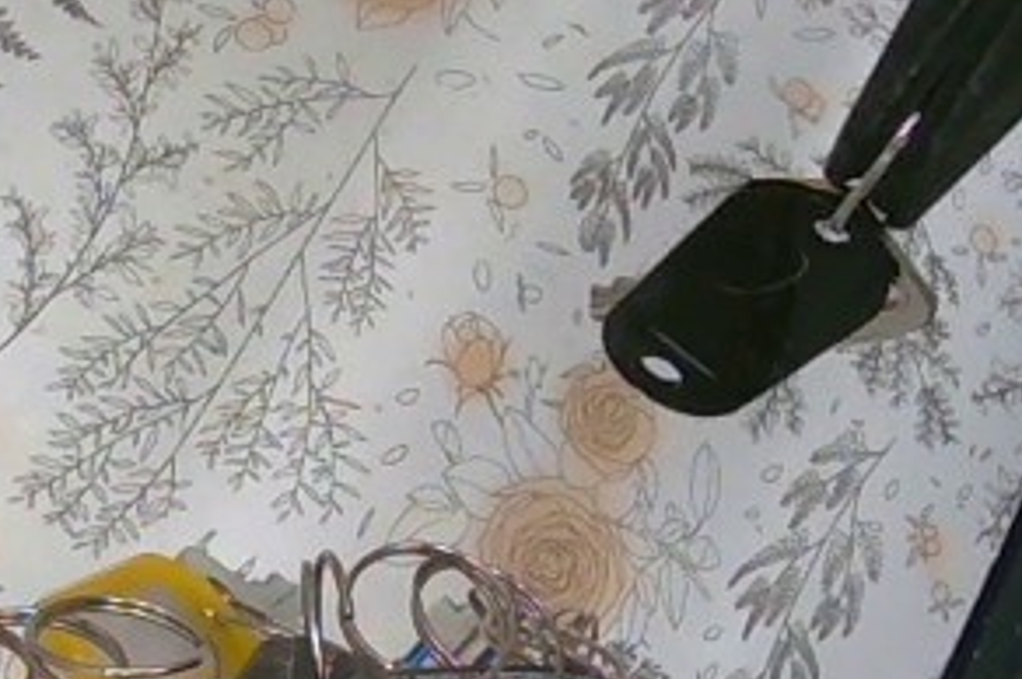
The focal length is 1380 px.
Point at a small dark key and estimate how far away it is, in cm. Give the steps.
Location: (754, 299)
Edges: (692, 231), (804, 366)
Size in the image = sqrt((804 - 692)^2 + (366 - 231)^2) = 175 px
True size ≈ 1.9 cm
Depth = focal length * true size / size in the image = 1380 * 1.9 / 175 = 15.0 cm
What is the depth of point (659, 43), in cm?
38.3
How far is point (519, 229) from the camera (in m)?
0.358
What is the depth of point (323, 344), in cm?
33.7
